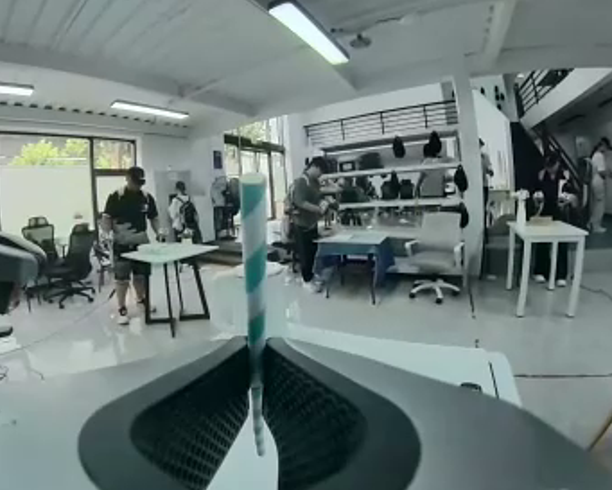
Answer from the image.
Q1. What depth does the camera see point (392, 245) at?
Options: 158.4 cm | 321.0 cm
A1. 321.0 cm

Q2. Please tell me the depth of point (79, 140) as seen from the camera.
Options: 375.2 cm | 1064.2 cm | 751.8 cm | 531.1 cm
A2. 375.2 cm

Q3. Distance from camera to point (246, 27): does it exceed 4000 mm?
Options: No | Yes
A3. No

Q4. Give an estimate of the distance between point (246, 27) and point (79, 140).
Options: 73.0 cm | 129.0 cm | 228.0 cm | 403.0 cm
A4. 403.0 cm

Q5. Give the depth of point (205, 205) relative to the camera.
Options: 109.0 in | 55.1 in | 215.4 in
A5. 215.4 in

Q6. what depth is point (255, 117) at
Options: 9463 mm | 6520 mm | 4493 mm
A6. 4493 mm

